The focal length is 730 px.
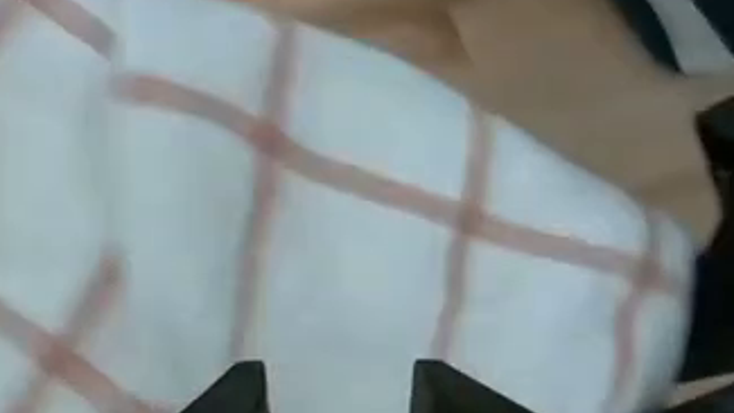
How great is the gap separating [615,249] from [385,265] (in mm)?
72

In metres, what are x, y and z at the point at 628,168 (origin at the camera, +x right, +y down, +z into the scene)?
(0.113, -0.016, 0.345)

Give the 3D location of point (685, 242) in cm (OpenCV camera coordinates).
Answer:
(9.8, 1.2, 24.6)

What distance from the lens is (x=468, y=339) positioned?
0.798ft

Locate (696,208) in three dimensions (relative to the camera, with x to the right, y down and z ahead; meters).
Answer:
(0.145, 0.002, 0.353)

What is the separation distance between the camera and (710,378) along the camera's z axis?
0.815ft

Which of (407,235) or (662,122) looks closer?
(407,235)

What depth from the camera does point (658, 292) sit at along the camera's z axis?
0.784 feet

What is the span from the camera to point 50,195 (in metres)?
0.229

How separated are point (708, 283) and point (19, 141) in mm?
222

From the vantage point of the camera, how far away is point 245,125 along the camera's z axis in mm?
249

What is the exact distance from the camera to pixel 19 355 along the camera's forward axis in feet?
0.701

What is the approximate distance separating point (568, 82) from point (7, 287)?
0.251 m

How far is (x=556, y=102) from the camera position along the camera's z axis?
340mm

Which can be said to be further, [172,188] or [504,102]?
[504,102]

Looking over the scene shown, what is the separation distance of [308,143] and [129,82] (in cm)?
6.4

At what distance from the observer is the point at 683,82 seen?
1.219ft

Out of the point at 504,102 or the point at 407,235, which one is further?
the point at 504,102

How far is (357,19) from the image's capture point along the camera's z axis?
314 mm

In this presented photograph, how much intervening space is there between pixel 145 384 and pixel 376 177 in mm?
103

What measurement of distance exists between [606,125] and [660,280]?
0.401ft
